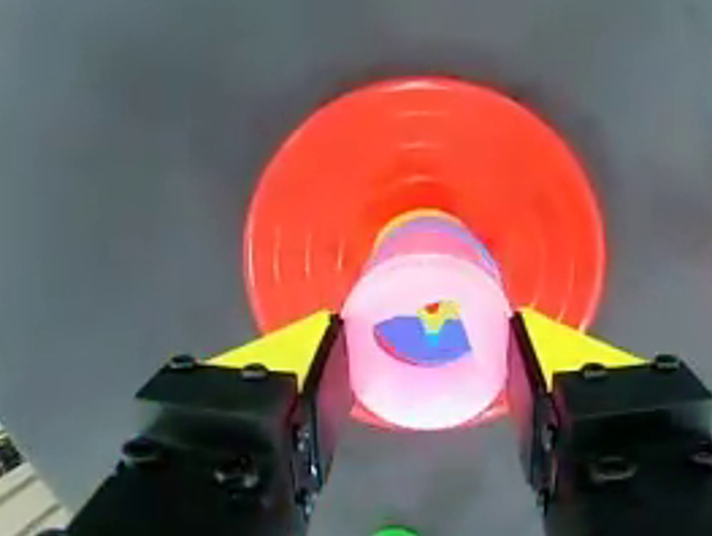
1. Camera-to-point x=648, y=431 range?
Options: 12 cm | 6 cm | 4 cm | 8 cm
8 cm
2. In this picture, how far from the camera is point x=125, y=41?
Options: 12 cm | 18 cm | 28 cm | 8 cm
28 cm
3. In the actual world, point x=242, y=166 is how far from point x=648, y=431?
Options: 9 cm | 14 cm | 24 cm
24 cm
